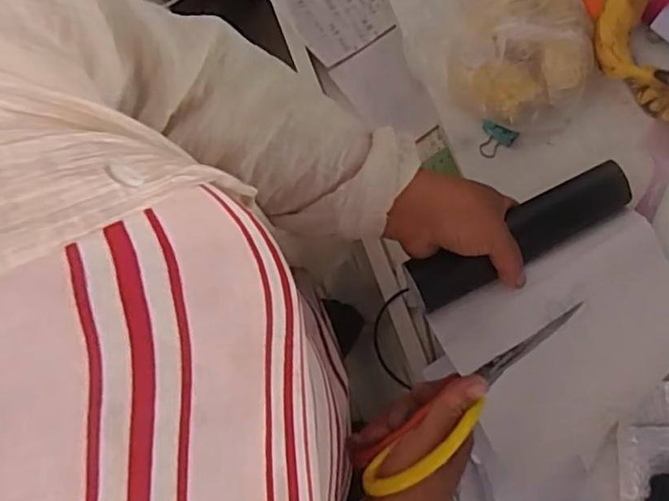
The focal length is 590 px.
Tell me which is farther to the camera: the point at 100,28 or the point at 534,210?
the point at 534,210

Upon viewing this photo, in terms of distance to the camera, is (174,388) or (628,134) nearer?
(174,388)

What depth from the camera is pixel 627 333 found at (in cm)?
44.8

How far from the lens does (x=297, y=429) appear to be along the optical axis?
285 mm

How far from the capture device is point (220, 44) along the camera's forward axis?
15.11 inches

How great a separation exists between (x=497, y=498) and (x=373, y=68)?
0.480 m

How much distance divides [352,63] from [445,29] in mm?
180

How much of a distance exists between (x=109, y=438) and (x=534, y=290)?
0.335 m

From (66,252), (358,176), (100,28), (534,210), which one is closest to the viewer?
(66,252)

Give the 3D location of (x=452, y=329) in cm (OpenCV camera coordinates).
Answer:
(9.4, 6.0, 46.7)

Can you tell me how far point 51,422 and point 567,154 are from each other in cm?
46.0

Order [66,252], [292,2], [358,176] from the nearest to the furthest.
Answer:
[66,252]
[358,176]
[292,2]

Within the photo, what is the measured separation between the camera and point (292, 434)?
281mm

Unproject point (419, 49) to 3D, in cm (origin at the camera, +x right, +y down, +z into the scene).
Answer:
(8.3, -19.7, 55.9)

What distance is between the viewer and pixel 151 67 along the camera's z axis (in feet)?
1.173

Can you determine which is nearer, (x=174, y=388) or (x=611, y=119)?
(x=174, y=388)

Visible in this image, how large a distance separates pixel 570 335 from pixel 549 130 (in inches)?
7.72

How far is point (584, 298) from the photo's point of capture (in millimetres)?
460

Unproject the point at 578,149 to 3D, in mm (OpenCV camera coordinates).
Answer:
(233, -96, 528)

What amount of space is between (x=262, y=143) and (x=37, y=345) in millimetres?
196

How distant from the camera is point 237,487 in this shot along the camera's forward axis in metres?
0.253

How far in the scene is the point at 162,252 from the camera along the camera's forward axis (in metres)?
0.248

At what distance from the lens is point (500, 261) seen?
1.462ft
